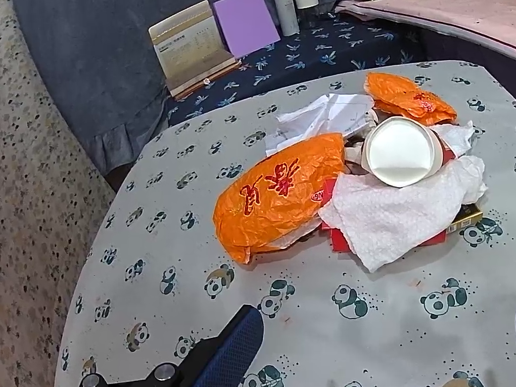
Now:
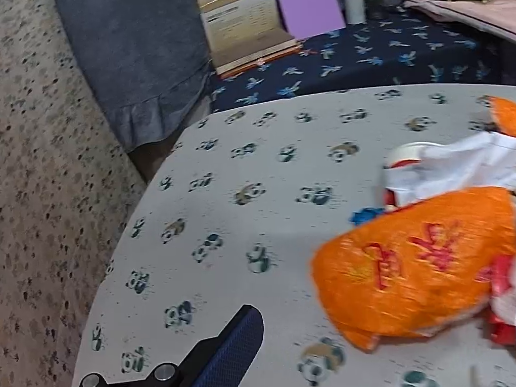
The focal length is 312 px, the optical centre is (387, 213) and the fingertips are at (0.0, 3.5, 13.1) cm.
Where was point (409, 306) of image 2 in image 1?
[263, 222]
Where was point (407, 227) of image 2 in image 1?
[265, 170]
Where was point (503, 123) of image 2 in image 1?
[372, 91]
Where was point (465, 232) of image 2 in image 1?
[300, 166]
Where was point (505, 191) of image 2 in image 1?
[339, 135]
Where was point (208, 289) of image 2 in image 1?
[154, 248]
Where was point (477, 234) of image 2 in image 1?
[309, 166]
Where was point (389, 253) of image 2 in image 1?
[253, 190]
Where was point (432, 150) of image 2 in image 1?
[285, 116]
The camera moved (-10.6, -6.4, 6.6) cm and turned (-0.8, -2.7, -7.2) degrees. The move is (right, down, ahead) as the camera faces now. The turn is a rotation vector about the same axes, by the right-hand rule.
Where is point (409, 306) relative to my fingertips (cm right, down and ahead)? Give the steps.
Match in image 1: (263, 222)
Lens distortion: too large to triangulate
Depth ≈ 18.4 cm
Right of the camera ≈ 1.4 cm
Down from the camera ≈ 5.7 cm
Offset = (right, down, depth) - fingertips = (1.4, 5.7, 18.4) - (0.0, 3.5, 13.1) = (1.4, 2.2, 5.3) cm
Between the fingers? no
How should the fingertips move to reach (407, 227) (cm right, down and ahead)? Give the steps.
Match in image 1: (265, 170)
Lens distortion: too large to triangulate
Depth ≈ 20.3 cm
Right of the camera = (x - centre x) × depth / focal length = (407 - 387) × 20.3 / 312 = 1.3 cm
Down from the camera = (y - centre y) × depth / focal length = (227 - 213) × 20.3 / 312 = 0.9 cm
Offset = (right, down, depth) - fingertips = (1.3, 0.9, 20.3) - (0.0, 3.5, 13.1) = (1.3, -2.6, 7.2) cm
Between the fingers? no
